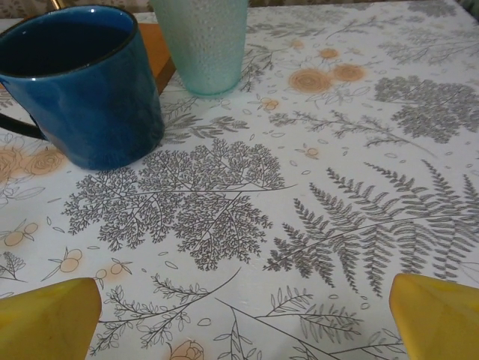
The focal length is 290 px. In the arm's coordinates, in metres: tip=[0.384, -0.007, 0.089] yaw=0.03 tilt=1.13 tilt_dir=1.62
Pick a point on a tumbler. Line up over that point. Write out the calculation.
Tumbler: pixel (203, 41)
Where the gripper would land: (250, 340)
Offset right in the picture ~ -0.028 m
Offset up in the picture ~ 0.190 m
Picture right, in the arm's axes = (cos(yaw), sin(yaw)) = (cos(0.03), sin(0.03)) = (1.000, 0.030)
Picture up, in the arm's axes = (-sin(yaw), cos(yaw)) = (-0.030, 1.000)
Move = offset right * picture right + offset up * picture up = -0.028 * (1.000, 0.030) + 0.190 * (-0.030, 1.000) = (-0.034, 0.189) m
New position = tip + move = (0.384, -0.007) + (-0.034, 0.189) = (0.350, 0.182) m
Length of the move = sqrt((-0.034)**2 + 0.189**2) = 0.192 m
Lined up before moving (within 0.02 m)? 0.192 >= 0.02, so no
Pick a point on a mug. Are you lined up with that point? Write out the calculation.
Mug: pixel (83, 83)
Where the gripper would land: (250, 340)
Offset right in the picture ~ -0.087 m
Offset up in the picture ~ 0.112 m
Picture right, in the arm's axes = (cos(yaw), sin(yaw)) = (cos(0.03), sin(0.03)) = (1.000, 0.030)
Picture up, in the arm's axes = (-sin(yaw), cos(yaw)) = (-0.030, 1.000)
Move = offset right * picture right + offset up * picture up = -0.087 * (1.000, 0.030) + 0.112 * (-0.030, 1.000) = (-0.090, 0.109) m
New position = tip + move = (0.384, -0.007) + (-0.090, 0.109) = (0.294, 0.102) m
Length of the move = sqrt((-0.090)**2 + 0.109**2) = 0.141 m
Lined up (within 0.02 m)? 0.141 >= 0.02, so no
